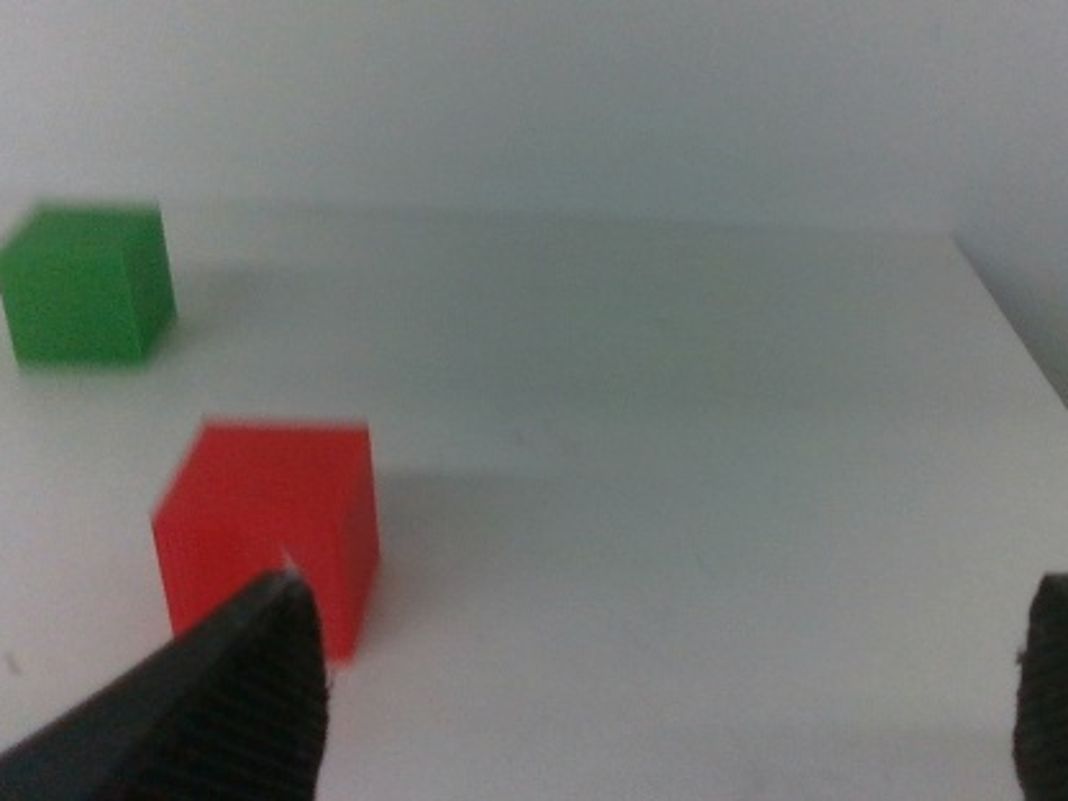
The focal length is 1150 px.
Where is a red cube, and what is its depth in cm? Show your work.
Pixel: (267, 507)
Endpoints: (154, 535), (377, 543)
Apparent span = sqrt((377 - 154)^2 + (543 - 535)^2) = 223 px
Actual span: about 6.7 cm
Distance from the camera = focal length * actual span / apparent span = 1150 * 6.7 / 223 = 34.6 cm
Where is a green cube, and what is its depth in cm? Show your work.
Pixel: (85, 280)
Endpoints: (84, 206), (84, 362)
Apparent span = 362 - 206 = 156 px
Actual span: about 6.7 cm
Distance from the camera = focal length * actual span / apparent span = 1150 * 6.7 / 156 = 49.4 cm
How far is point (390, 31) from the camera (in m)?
0.602
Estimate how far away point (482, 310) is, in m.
0.558
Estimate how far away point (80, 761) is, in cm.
8.0
